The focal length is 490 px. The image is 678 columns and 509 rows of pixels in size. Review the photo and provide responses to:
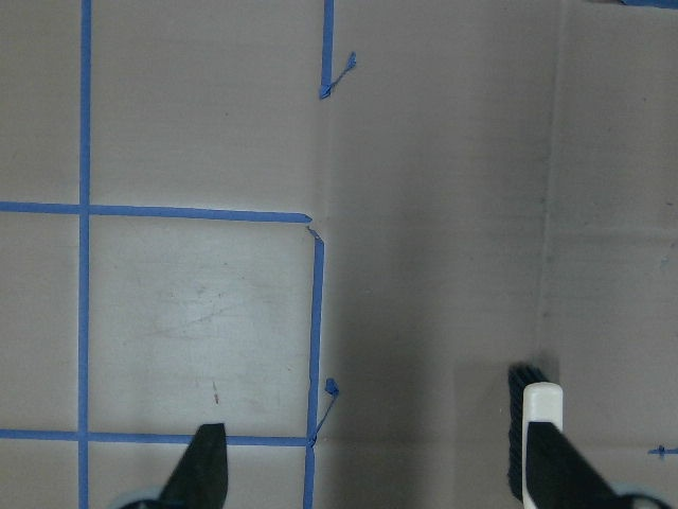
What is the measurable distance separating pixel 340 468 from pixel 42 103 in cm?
48.5

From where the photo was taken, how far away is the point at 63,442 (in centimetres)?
51.6

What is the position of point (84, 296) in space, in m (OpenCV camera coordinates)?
(-0.265, 0.041, 0.506)

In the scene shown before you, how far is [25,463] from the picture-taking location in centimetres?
51.6

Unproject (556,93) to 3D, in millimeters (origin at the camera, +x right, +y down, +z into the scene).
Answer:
(223, -169, 509)

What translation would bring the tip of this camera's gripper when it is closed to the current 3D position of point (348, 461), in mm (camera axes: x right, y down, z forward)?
(-6, 164, 370)

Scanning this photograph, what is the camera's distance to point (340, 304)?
518mm

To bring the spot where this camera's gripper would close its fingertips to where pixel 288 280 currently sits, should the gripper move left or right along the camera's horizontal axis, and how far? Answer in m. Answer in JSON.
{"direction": "left", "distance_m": 0.068}

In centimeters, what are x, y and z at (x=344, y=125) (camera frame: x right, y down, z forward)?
(0.3, -13.4, 50.3)

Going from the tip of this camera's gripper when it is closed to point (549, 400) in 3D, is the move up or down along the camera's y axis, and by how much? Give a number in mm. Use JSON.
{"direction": "down", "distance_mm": 82}

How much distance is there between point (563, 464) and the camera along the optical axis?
121mm

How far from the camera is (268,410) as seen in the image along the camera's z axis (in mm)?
523

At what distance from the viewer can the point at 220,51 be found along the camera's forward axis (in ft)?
1.61

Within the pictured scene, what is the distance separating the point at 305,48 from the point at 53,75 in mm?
252

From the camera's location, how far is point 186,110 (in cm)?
49.5

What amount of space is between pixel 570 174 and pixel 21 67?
1.864ft

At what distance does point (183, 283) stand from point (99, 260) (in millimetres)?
89

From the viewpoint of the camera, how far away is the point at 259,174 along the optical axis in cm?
50.4

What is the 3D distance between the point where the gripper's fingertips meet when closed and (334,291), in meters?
0.36

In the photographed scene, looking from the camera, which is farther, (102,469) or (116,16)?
(102,469)

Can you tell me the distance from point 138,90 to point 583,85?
0.46 m

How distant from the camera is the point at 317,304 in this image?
0.52m

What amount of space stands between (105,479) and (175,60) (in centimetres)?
44.2

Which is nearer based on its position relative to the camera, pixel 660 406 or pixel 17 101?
pixel 17 101

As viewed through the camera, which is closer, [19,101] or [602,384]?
[19,101]
